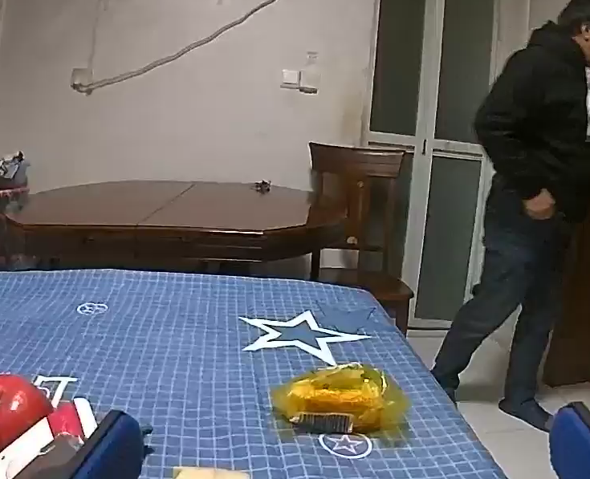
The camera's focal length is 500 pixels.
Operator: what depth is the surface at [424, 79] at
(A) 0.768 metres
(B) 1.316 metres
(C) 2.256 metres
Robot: C
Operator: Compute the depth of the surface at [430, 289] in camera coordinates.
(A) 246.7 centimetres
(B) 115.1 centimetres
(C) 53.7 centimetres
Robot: A
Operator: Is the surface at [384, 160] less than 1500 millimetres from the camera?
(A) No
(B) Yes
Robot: A
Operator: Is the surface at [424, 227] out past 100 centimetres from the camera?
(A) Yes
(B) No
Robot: A
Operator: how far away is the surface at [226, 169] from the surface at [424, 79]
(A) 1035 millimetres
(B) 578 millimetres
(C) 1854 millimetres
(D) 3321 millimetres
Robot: A
